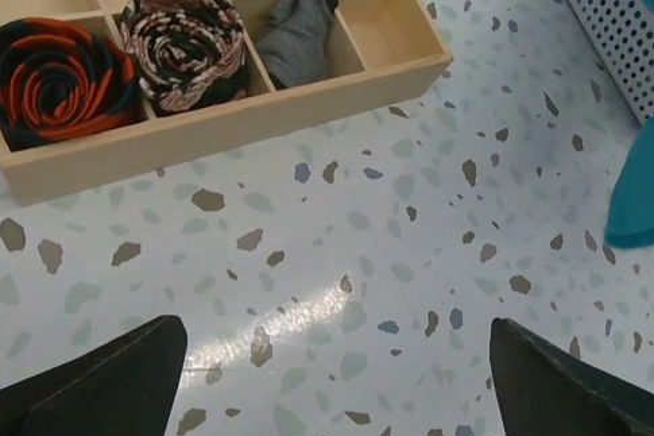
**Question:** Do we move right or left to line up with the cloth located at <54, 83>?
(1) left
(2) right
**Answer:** 1

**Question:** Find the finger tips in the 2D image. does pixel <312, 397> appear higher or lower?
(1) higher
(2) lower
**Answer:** 2

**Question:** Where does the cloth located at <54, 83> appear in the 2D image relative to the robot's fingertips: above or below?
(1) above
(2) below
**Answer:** 1

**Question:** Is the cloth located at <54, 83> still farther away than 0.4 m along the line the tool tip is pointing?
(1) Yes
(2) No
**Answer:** 2

